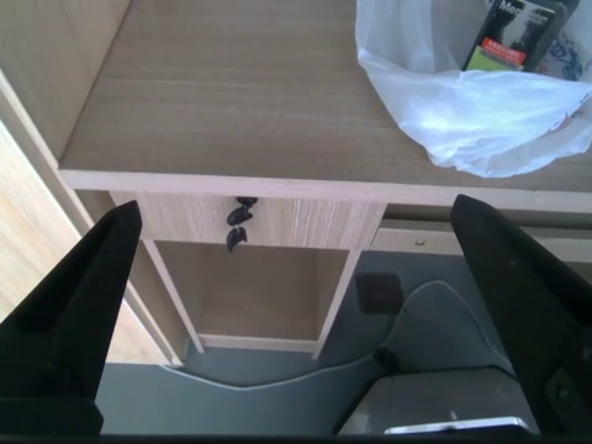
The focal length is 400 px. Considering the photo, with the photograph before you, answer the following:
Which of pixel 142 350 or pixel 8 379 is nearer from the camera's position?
pixel 8 379

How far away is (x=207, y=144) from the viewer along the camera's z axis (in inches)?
15.38

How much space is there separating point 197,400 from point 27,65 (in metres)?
0.80

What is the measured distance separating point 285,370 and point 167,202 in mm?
654

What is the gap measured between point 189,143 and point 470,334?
89.8 cm

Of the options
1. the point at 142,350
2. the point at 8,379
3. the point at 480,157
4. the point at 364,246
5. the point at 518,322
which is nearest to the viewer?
the point at 8,379

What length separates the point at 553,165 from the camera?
16.16 inches

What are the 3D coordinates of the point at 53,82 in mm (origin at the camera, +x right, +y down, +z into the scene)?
(-219, -127, 351)

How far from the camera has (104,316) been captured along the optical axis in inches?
3.88

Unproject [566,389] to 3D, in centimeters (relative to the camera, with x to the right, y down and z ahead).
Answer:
(5.5, 3.4, 8.8)

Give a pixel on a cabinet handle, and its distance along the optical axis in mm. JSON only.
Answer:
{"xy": [238, 218], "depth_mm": 406}

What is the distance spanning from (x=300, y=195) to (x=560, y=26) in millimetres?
283

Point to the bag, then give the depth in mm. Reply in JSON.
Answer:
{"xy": [479, 105], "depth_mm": 346}

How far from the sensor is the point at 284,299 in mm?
941

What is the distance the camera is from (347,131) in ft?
1.36

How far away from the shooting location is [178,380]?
3.039 feet

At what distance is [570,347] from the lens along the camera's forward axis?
86 millimetres

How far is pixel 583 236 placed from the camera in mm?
492

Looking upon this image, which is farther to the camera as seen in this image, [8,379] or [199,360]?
[199,360]
